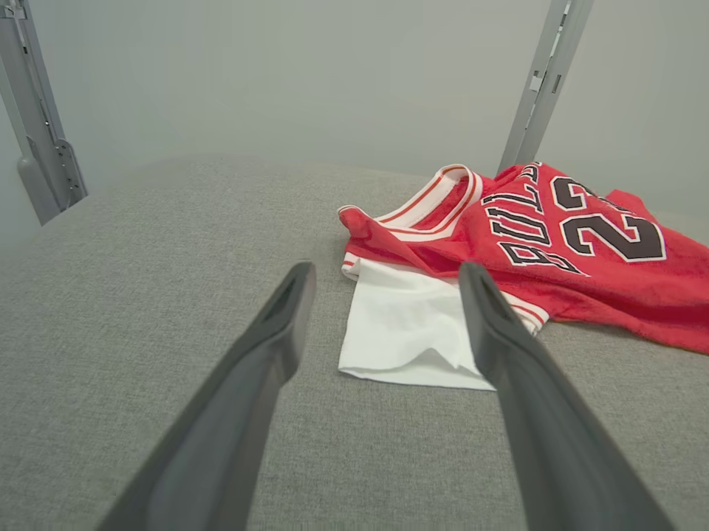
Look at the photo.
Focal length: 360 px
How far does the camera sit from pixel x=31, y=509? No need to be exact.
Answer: 0.16 m from the camera.
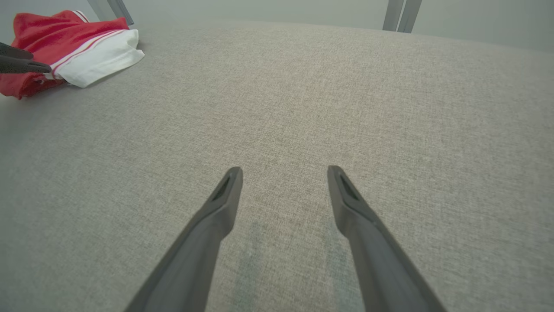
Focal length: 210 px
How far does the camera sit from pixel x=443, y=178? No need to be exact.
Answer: 0.15 m from the camera.
